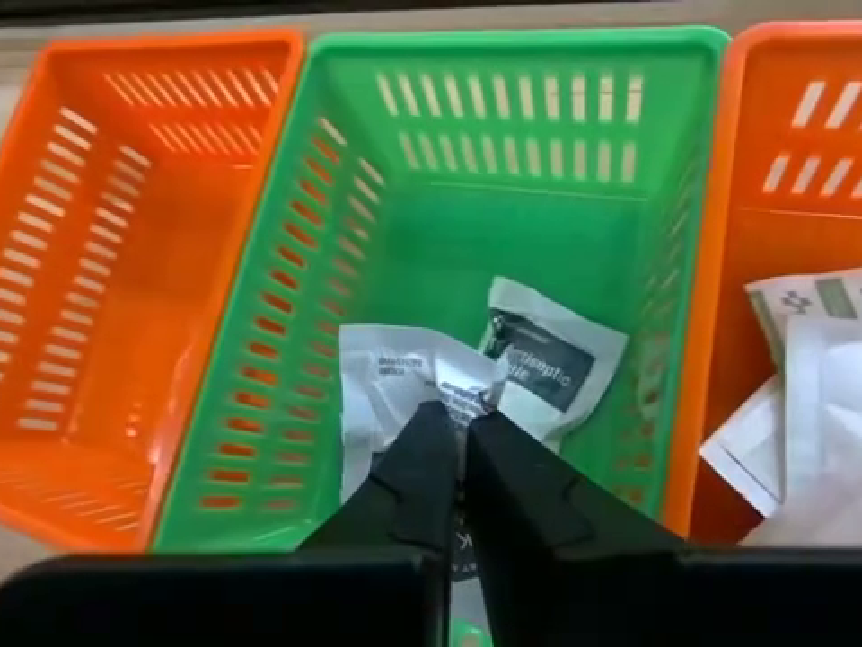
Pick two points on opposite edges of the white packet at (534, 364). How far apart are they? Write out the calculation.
Physical size ≈ 3.8 cm
Edges: (483, 339), (600, 397)
Apparent size = √((600 − 483)² + (397 − 339)²) = 131 px
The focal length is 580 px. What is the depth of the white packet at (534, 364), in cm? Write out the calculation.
Depth = focal length × physical size ÷ apparent size = 580 × 3.8 ÷ 131 = 16.8 cm
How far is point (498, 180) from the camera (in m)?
0.19
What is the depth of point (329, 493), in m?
0.19
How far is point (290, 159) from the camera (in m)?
0.16
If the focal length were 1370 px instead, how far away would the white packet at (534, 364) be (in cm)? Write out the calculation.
Depth = focal length × physical size ÷ apparent size = 1370 × 3.8 ÷ 131 = 39.7 cm
